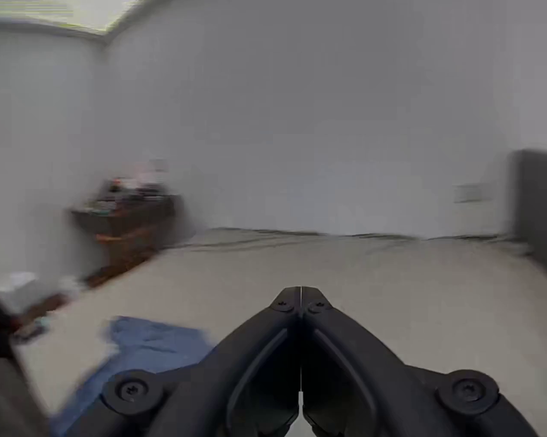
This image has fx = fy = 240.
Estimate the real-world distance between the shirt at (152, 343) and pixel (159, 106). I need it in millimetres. 1735
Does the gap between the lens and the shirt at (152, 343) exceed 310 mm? yes
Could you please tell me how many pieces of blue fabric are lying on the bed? There is one piece of blue fabric on the bed.
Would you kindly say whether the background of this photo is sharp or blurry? The background looks blurry.
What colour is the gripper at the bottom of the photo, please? Black
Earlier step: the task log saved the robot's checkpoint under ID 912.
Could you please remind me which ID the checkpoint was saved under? The checkpoint was saved under ID 912.
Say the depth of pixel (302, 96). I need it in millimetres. 1245
